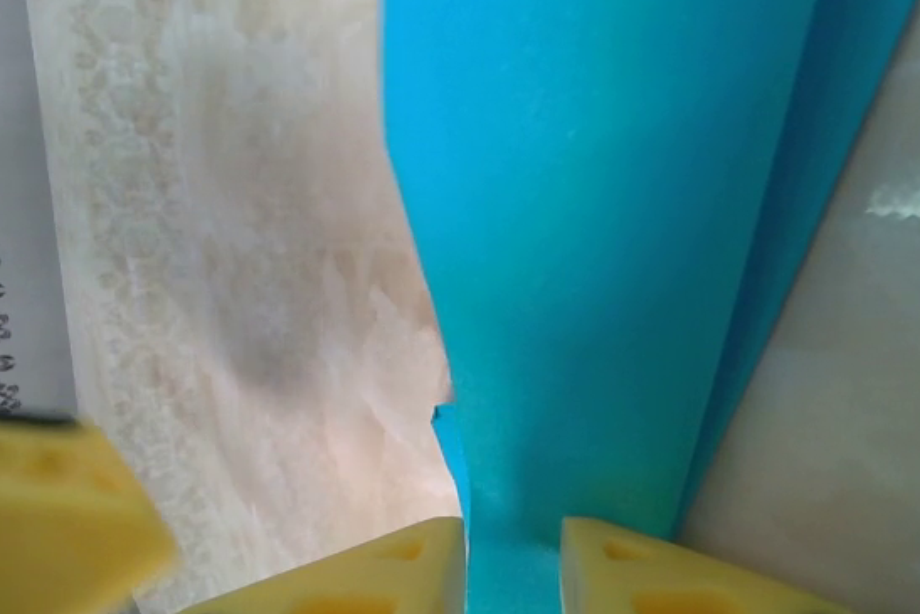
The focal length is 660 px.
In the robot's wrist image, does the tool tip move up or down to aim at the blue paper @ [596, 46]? Up
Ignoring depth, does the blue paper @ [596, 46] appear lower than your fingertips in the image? No
